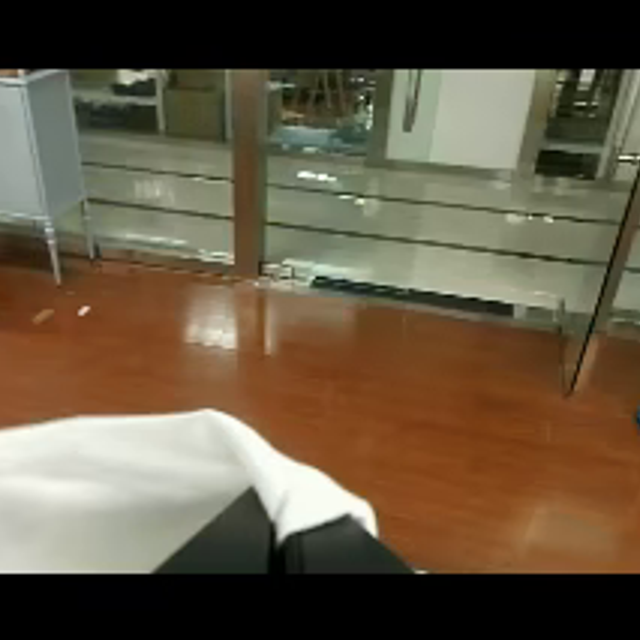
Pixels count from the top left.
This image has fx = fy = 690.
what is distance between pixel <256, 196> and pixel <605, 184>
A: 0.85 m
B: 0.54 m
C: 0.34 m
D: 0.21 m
A
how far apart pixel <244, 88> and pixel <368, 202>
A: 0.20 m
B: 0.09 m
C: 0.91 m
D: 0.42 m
D
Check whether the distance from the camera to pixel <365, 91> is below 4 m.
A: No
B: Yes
B
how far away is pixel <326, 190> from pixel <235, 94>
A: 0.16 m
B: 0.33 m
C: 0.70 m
B
